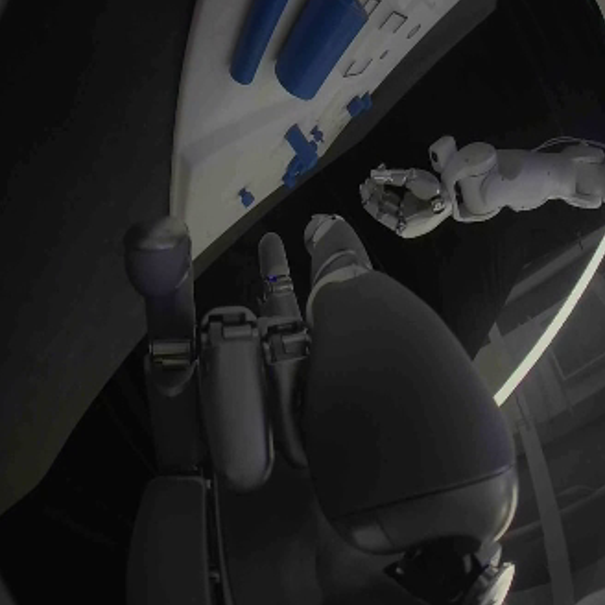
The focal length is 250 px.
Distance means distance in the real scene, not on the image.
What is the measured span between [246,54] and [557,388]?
325.0cm

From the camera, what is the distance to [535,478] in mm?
1573

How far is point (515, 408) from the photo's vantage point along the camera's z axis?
198.1 cm

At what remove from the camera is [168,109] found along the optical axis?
4.15 inches

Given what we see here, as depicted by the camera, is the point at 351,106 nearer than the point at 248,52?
No

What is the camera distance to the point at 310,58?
0.376ft

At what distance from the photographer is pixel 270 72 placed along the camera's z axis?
140mm

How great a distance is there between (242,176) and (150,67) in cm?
15.3

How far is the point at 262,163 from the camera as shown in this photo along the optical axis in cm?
24.5

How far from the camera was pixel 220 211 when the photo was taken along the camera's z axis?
25.5 cm

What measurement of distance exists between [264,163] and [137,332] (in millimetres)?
281

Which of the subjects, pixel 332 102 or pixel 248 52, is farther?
pixel 332 102

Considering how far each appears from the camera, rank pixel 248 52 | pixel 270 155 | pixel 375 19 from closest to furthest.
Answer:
pixel 248 52 → pixel 375 19 → pixel 270 155

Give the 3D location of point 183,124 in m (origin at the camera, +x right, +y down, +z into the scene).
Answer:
(-0.069, -0.078, 0.118)

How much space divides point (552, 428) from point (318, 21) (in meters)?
3.22

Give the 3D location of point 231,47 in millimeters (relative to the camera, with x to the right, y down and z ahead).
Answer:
(-39, -101, 96)

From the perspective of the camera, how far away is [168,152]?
13.3cm

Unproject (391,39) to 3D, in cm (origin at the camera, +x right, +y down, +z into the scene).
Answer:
(8.9, -23.1, 19.7)

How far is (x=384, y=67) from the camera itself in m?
0.27

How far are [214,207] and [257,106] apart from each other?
94 millimetres

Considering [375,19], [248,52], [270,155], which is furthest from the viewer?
[270,155]

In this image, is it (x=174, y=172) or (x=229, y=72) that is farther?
(x=174, y=172)
